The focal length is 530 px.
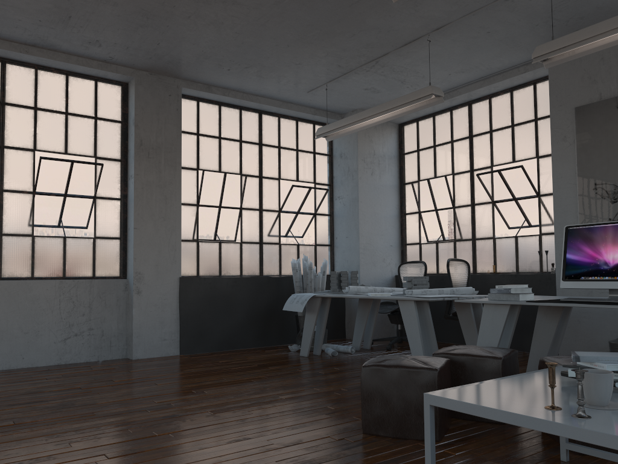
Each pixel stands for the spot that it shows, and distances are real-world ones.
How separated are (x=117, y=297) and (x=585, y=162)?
520 centimetres

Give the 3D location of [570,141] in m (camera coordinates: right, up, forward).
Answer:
(2.75, 1.11, 5.62)

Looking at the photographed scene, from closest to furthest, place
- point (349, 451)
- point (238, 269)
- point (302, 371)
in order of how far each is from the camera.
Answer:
point (349, 451) < point (302, 371) < point (238, 269)

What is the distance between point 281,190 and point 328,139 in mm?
14225

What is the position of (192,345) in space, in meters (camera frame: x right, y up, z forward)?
(-1.36, -1.16, 6.28)

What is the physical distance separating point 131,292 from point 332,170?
138 inches

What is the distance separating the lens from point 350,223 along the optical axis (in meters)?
7.64

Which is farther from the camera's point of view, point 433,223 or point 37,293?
point 433,223

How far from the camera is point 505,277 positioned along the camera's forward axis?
6397 mm

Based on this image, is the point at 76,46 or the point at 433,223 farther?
the point at 433,223

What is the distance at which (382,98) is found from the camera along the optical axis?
282 inches

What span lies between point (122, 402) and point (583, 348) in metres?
4.45

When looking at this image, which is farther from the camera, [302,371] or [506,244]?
[506,244]

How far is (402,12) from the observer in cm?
484

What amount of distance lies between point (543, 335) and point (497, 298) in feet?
2.46

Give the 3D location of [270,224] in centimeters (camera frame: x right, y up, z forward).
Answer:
(-53, 31, 734)

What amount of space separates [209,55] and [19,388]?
3709 millimetres

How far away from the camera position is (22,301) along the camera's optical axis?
17.9 ft

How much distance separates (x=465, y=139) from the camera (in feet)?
23.3

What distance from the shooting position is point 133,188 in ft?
19.7

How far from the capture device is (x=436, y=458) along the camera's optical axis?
103 inches

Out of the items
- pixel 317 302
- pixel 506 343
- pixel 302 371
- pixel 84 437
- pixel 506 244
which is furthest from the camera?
pixel 506 244

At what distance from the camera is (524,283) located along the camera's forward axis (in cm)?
619
